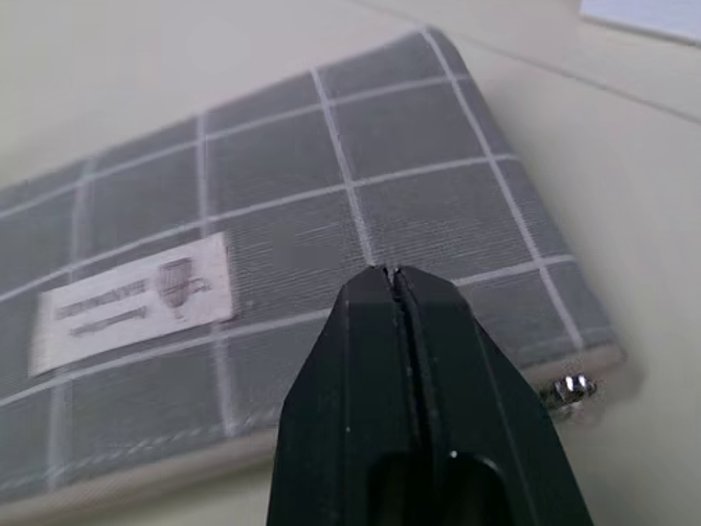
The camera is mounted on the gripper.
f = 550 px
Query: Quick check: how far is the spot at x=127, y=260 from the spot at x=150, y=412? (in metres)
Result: Around 0.047 metres.
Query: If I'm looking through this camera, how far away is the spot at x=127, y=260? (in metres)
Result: Around 0.148 metres.
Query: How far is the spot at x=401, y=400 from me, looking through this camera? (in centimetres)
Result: Around 6.3 centimetres.
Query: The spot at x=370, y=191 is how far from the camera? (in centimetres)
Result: Around 14.1 centimetres.
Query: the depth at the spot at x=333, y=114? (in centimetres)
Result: Around 16.0 centimetres.
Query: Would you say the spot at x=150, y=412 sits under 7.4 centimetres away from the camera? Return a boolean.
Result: False
